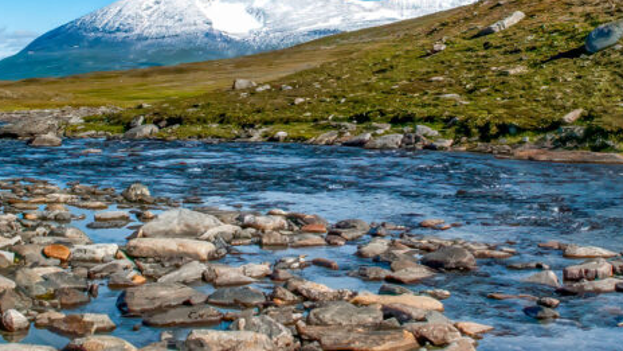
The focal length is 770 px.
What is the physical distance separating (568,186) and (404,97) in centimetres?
2493

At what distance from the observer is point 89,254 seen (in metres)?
19.1

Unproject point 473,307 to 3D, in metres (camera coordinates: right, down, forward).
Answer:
(3.21, 2.58, 15.25)

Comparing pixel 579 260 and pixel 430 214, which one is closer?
pixel 579 260

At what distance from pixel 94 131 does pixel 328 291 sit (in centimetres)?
5171

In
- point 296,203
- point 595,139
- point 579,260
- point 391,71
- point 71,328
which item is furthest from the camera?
point 391,71

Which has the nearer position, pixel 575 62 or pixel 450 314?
pixel 450 314

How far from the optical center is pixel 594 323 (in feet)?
46.1

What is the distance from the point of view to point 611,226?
2244 centimetres

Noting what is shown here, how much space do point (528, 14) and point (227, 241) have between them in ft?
193

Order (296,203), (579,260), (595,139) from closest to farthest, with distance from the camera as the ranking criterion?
(579,260)
(296,203)
(595,139)

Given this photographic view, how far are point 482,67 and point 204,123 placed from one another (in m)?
21.4

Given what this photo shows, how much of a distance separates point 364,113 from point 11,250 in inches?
1346

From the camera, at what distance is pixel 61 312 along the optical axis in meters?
14.7

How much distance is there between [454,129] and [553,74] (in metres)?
9.83

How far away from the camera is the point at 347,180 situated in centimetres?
3391

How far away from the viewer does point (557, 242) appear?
20.5 meters

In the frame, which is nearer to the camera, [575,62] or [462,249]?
[462,249]

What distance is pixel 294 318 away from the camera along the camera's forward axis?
14.3m

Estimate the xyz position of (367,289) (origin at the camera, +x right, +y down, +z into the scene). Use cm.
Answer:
(120, 239, 1645)

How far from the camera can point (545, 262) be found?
1853 cm

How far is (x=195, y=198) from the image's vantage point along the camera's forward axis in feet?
98.1

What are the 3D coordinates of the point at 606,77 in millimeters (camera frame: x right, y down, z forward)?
(17857, -5918, 45330)
